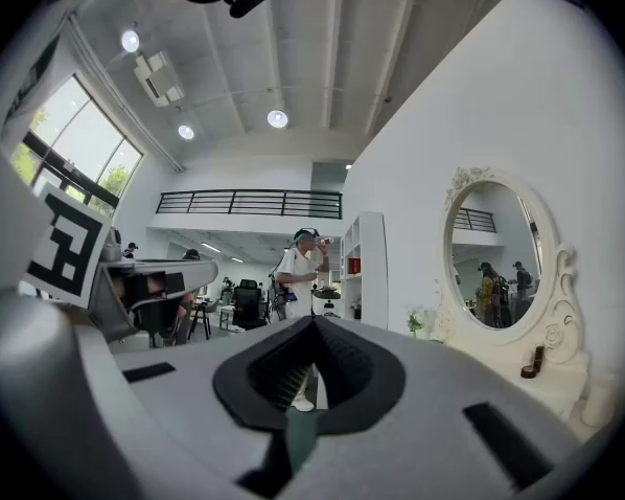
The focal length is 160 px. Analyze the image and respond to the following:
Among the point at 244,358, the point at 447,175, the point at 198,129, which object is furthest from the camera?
the point at 198,129

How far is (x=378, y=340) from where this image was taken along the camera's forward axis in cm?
7.4

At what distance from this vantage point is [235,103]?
329.7 cm

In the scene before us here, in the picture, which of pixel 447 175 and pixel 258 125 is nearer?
pixel 447 175

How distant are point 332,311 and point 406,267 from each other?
184.0 cm

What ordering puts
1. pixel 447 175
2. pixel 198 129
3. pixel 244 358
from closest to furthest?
1. pixel 244 358
2. pixel 447 175
3. pixel 198 129

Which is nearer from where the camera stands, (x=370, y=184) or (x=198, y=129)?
(x=370, y=184)

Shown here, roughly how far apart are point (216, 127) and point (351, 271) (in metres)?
6.229

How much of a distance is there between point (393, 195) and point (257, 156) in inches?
194.57

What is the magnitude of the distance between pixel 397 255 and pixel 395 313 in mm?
475

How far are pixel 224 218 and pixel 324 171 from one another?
3437mm

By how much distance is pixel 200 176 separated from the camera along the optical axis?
441.2cm

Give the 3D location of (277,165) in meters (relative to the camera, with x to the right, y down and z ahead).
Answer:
(-1.128, -2.684, 4.568)

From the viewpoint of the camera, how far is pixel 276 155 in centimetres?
450.9

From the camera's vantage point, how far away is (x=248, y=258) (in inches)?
249.13

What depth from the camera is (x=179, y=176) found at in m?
4.448

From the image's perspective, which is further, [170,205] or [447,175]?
[170,205]

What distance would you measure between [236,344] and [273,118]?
4.958m

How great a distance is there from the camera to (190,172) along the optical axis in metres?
4.474

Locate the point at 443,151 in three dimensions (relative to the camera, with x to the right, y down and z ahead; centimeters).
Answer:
(70.0, -51.4, 59.7)

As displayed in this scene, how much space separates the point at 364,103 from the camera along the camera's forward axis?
3.370 meters

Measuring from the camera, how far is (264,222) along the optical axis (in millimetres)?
4058

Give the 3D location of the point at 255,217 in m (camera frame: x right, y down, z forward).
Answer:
(-1.554, -0.887, 4.081)
